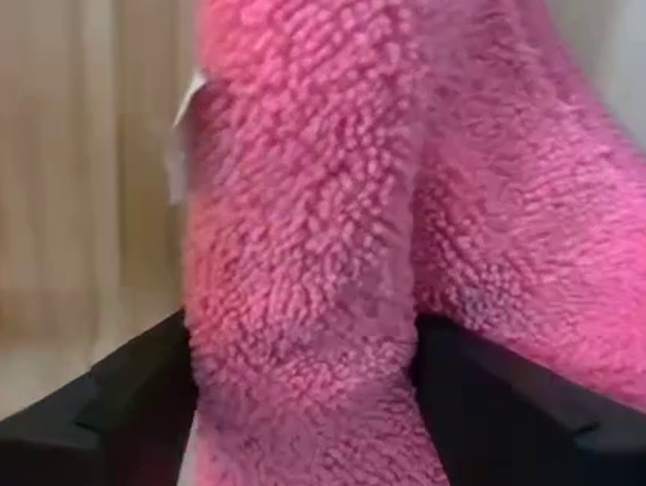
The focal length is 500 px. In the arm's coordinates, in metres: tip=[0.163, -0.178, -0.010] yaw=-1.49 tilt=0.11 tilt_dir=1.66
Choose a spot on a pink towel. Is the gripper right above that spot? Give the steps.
Pink towel: pixel (342, 243)
Spot straight below the gripper: (313, 334)
Offset right in the image ≈ 0.005 m
Offset up in the image ≈ 0.028 m
Image right, in the arm's axes = (cos(yaw), sin(yaw)) = (cos(-1.49), sin(-1.49)) = (0.081, -0.997)
Image up, in the arm's axes = (-sin(yaw), cos(yaw)) = (0.997, 0.081)
Move = offset right × image right + offset up × image up = 0.005 × (0.081, -0.997) + 0.028 × (0.997, 0.081) = (0.028, -0.003) m
Goal = tip + move = (0.163, -0.178) + (0.028, -0.003) = (0.191, -0.181) m
Length of the move = √(0.028² + (-0.003)²) = 0.028 m
Lined up (within 0.02 m)? 0.028 ≥ 0.02, so no
